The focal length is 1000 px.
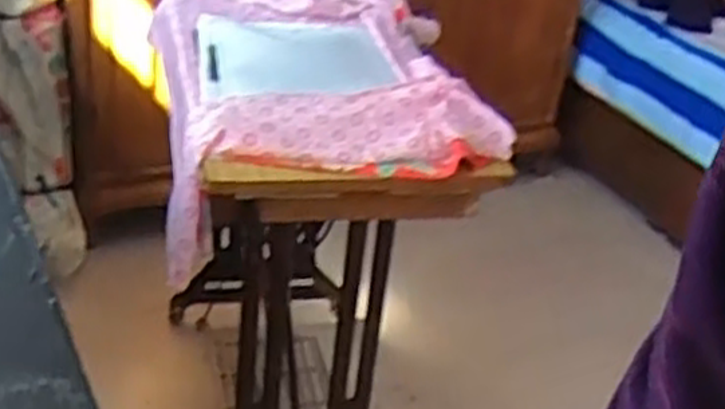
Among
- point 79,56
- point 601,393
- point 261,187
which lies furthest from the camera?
point 601,393

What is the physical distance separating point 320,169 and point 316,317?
1041mm

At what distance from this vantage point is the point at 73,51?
223.3 cm

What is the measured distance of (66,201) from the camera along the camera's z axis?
94.87 inches

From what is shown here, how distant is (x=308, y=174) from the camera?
138.6 cm

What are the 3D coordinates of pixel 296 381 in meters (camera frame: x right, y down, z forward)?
(-0.137, 0.366, 2.071)

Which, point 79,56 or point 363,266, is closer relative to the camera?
point 363,266

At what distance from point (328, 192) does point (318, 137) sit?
0.281ft

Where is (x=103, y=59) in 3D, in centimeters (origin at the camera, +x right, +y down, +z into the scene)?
(-57.1, -31.9, 217.3)

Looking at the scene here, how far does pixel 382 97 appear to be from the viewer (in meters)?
1.533

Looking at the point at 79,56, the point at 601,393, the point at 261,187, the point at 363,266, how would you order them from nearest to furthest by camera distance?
the point at 261,187 → the point at 363,266 → the point at 79,56 → the point at 601,393

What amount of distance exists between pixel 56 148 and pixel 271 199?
112.4 cm

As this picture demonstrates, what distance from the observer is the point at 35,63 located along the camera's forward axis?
2202 mm

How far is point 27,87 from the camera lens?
7.248 ft

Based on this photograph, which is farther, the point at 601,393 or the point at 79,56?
the point at 601,393

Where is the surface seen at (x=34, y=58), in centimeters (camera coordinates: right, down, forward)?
(-73.6, -32.8, 219.7)

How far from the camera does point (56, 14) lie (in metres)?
2.181

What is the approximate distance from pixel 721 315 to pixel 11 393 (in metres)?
0.628

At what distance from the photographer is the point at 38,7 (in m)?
2.158

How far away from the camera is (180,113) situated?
1.565 metres

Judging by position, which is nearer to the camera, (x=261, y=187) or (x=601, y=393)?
(x=261, y=187)

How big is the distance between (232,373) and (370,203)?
0.800 metres

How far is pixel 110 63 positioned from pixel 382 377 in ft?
2.968
